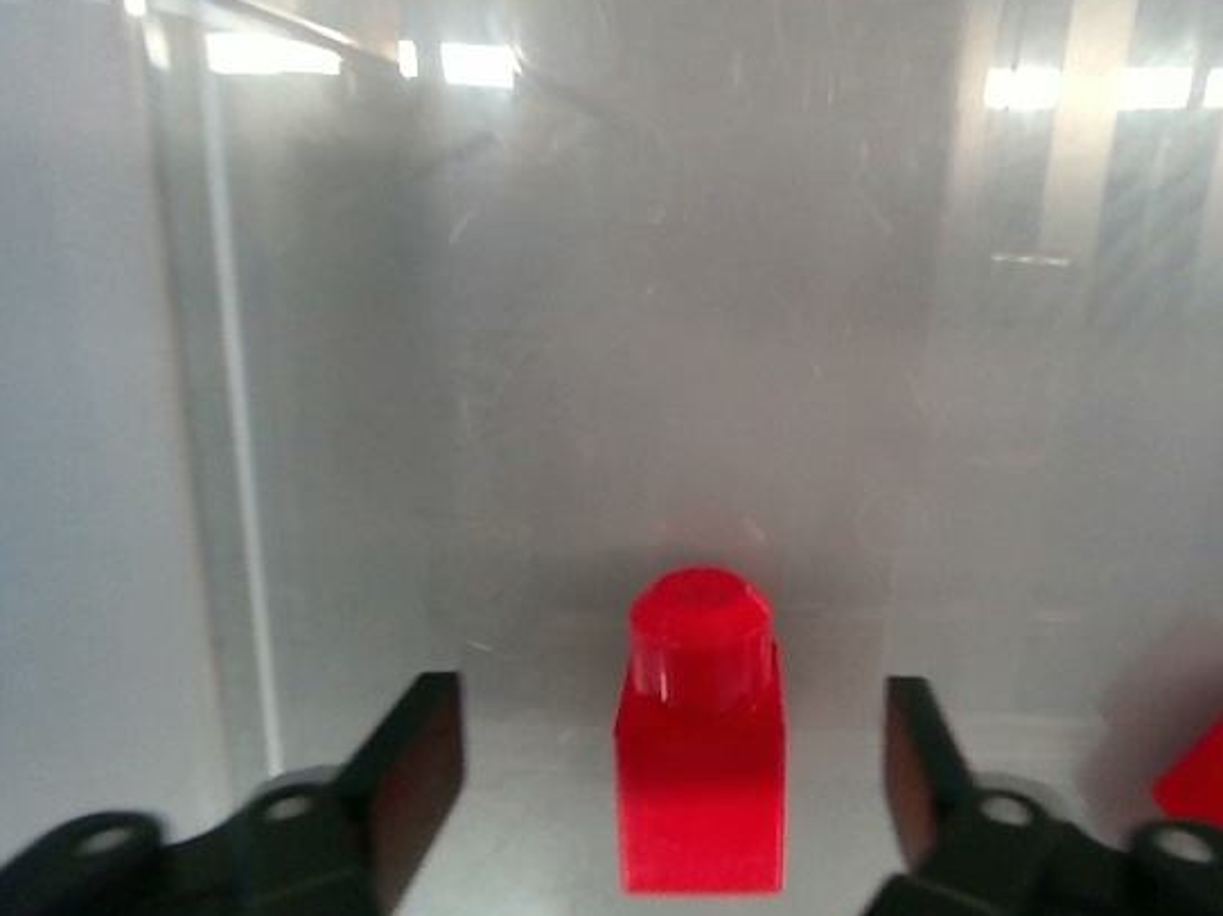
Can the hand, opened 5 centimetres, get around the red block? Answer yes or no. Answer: Yes.
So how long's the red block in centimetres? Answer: 6
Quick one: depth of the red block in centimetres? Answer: 15
